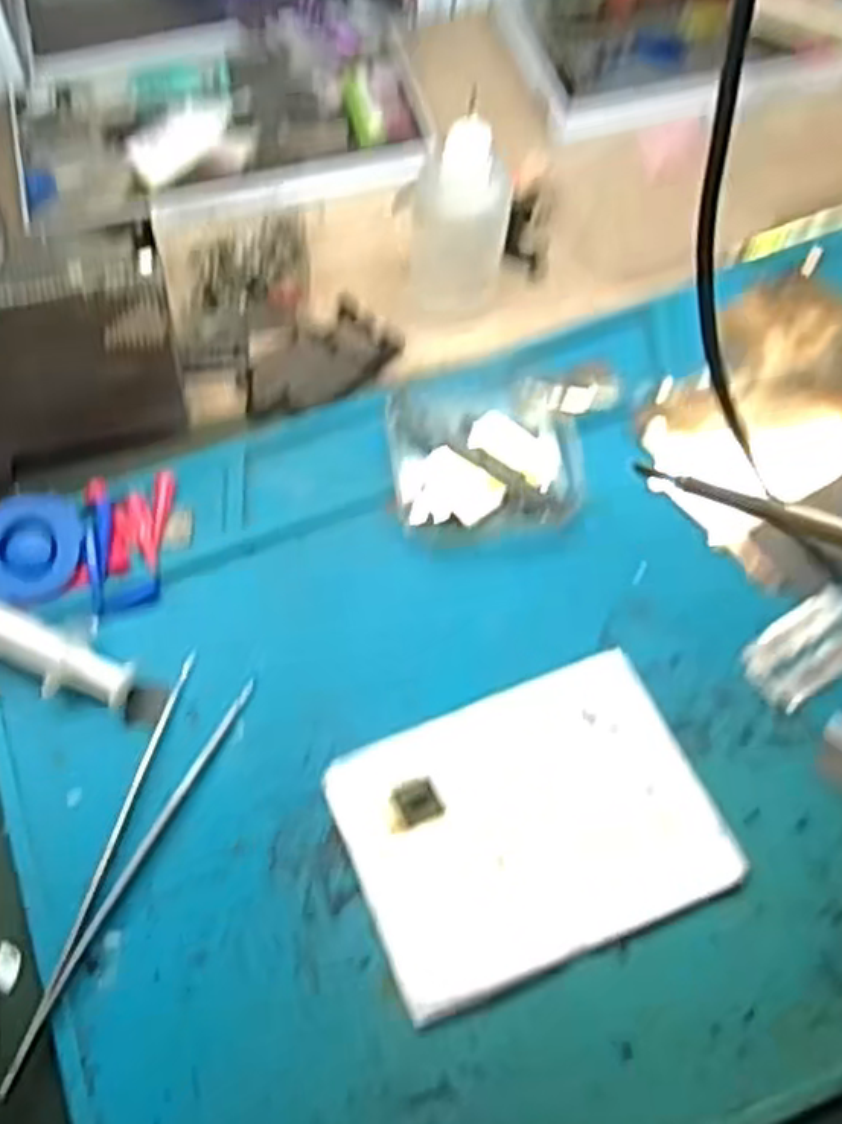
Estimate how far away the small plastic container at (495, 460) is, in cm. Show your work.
Endpoints: (391, 470), (580, 471)
True span ≈ 6.6 cm
Span in pixels = √((580 − 391)² + (471 − 470)²) = 189 px
Focal length ≈ 1050 px
Depth = focal length × true span ÷ span in pixels = 1050 × 6.6 ÷ 189 = 36.7 cm
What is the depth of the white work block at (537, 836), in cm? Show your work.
Endpoints: (362, 898), (686, 755)
True span ≈ 10.5 cm
Span in pixels = √((686 − 362)² + (898 − 755)²) = 354 px
Depth = focal length × true span ÷ span in pixels = 1050 × 10.5 ÷ 354 = 31.1 cm
